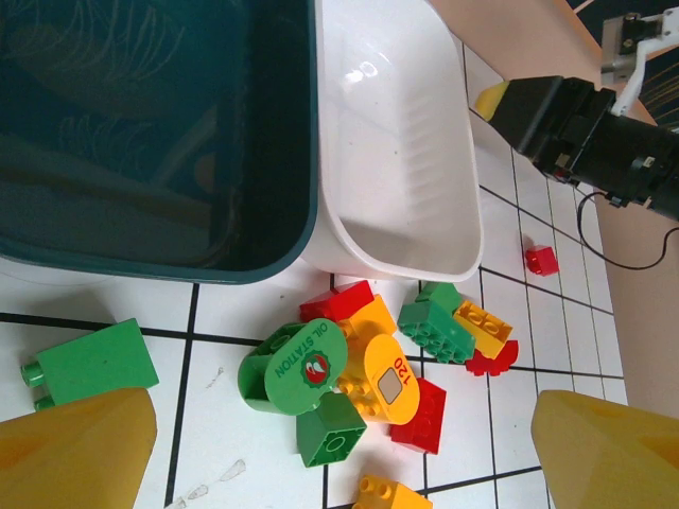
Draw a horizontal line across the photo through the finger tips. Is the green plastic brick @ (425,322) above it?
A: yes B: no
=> A
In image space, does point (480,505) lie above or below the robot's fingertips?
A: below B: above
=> A
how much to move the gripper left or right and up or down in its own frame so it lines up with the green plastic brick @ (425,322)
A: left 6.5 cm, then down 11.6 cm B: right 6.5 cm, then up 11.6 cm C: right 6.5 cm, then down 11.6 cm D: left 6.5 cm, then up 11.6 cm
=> C
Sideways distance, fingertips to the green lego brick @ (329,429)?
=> Left 0.7 cm
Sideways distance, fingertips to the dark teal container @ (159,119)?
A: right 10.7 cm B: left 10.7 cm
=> B
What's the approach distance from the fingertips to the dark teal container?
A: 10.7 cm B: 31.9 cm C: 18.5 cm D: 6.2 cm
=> C
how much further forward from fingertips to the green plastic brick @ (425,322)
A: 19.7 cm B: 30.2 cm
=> A
